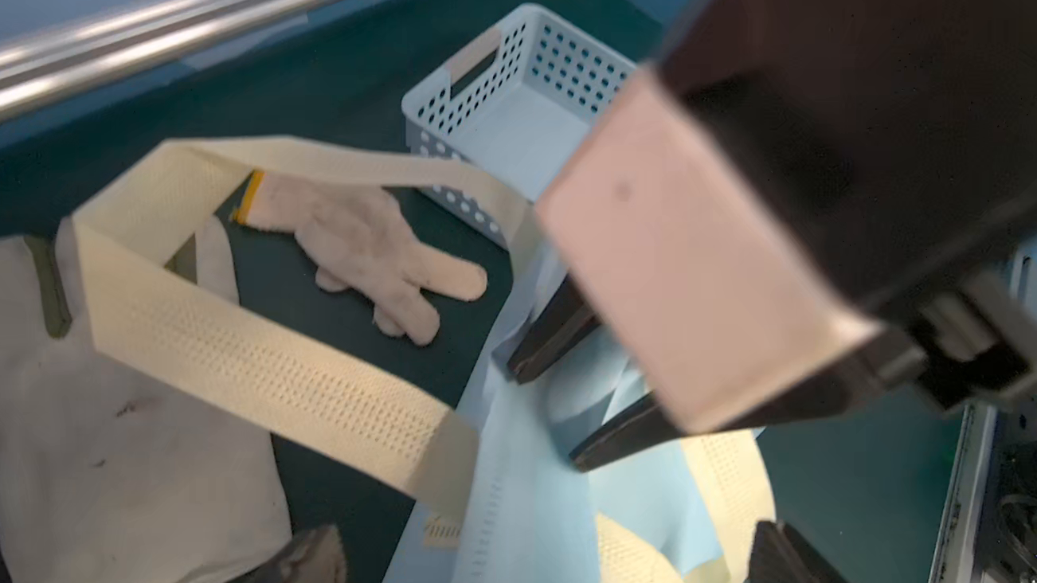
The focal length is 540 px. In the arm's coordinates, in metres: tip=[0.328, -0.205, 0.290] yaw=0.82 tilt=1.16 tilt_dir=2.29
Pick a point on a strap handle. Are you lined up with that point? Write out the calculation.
Strap handle: at (259, 351)
Spot straight below the gripper: (513, 573)
Gap right in the picture ≈ -0.071 m
Gap up in the picture ≈ 0.048 m
Picture right, in the arm's axes = (cos(yaw), sin(yaw)) = (cos(0.82), sin(0.82)) = (0.682, 0.731)
Picture up, in the arm's axes = (-sin(yaw), cos(yaw)) = (-0.731, 0.682)
Move = gap right × picture right + gap up × picture up = -0.071 × (0.682, 0.731) + 0.048 × (-0.731, 0.682) = (-0.084, -0.019) m
Target = tip + move = (0.328, -0.205) + (-0.084, -0.019) = (0.244, -0.224) m
Distance to move = √((-0.084)² + (-0.019)²) = 0.086 m
Lined up (within 0.02 m)? 0.086 ≥ 0.02, so no
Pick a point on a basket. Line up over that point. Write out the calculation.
Basket: at (458, 100)
Spot straight below the gripper: (513, 573)
Gap right in the picture ≈ -0.035 m
Gap up in the picture ≈ 0.363 m
Picture right, in the arm's axes = (cos(yaw), sin(yaw)) = (cos(0.82), sin(0.82)) = (0.682, 0.731)
Picture up, in the arm's axes = (-sin(yaw), cos(yaw)) = (-0.731, 0.682)
Move = gap right × picture right + gap up × picture up = -0.035 × (0.682, 0.731) + 0.363 × (-0.731, 0.682) = (-0.289, 0.222) m
Target = tip + move = (0.328, -0.205) + (-0.289, 0.222) = (0.039, 0.017) m
Distance to move = √((-0.289)² + 0.222²) = 0.364 m
Lined up to begin with (within 0.02 m)? 0.364 ≥ 0.02, so no
